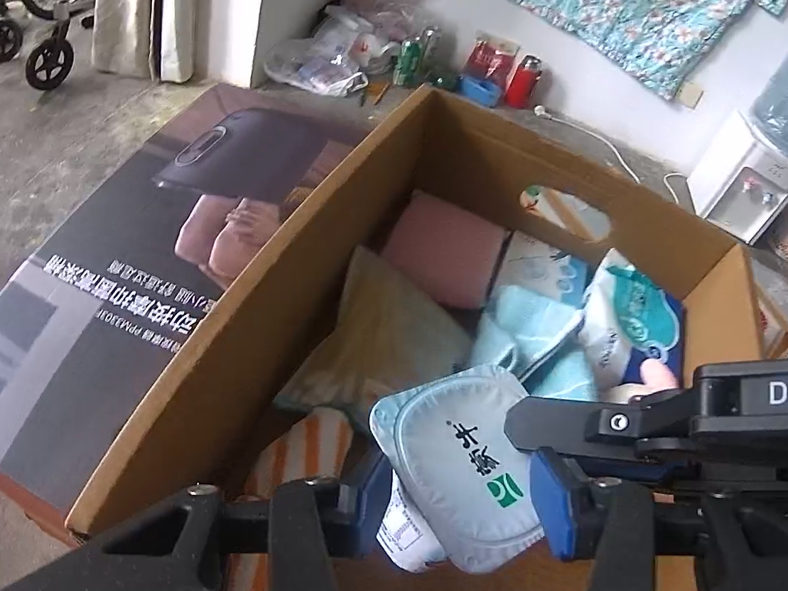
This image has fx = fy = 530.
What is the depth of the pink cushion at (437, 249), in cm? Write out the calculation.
True span ~ 8.2 cm
Edge pixels: (393, 229), (491, 275)
Span in pixels = sqrt((491 - 393)**2 + (275 - 229)**2) = 108 px
Distance from the camera = focal length * true span / span in pixels = 530 * 8.2 / 108 = 40.2 cm
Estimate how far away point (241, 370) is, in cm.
23.3
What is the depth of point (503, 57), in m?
1.649
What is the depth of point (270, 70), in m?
1.339
